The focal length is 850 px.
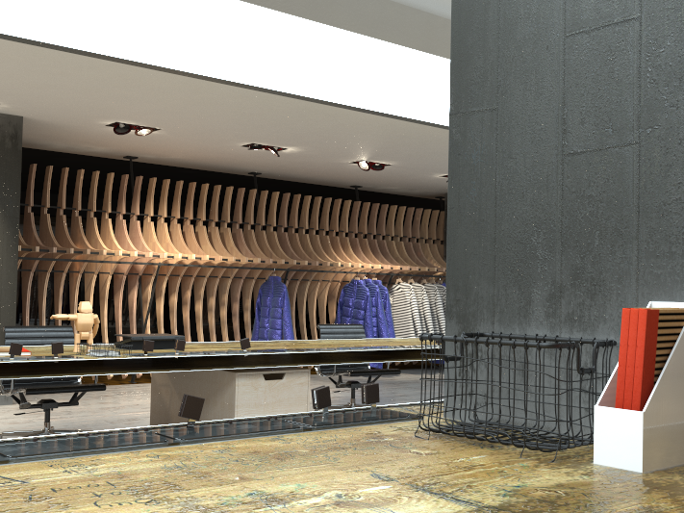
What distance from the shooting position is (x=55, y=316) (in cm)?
497

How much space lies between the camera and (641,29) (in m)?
2.21

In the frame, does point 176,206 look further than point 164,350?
Yes

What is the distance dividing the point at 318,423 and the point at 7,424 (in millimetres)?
5358

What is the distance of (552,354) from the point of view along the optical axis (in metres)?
2.38

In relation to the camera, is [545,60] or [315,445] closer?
[315,445]

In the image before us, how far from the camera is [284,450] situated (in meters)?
2.07

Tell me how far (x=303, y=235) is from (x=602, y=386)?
10.1 metres

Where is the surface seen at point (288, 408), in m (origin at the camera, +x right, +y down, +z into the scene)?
(-0.35, 0.98, 5.48)

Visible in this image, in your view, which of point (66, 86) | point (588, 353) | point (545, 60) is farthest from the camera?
point (66, 86)

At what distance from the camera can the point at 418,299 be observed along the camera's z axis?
12254 millimetres

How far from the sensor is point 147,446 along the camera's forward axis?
2.06m

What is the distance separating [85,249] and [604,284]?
789 centimetres

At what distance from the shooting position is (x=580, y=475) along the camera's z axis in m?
1.84

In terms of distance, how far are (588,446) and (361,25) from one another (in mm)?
3025

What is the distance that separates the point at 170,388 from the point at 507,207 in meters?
3.90

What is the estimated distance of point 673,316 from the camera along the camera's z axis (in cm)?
199

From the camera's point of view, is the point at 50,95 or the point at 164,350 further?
the point at 50,95

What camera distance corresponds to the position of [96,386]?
566cm

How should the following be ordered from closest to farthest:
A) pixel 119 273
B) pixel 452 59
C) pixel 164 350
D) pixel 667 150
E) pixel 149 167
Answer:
pixel 667 150
pixel 452 59
pixel 164 350
pixel 119 273
pixel 149 167

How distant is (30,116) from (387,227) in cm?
617

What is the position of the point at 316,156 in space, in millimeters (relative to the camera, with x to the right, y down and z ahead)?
(-311, -1203, 10292)

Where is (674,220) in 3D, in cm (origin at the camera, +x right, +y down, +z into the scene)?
(83, -9, 211)
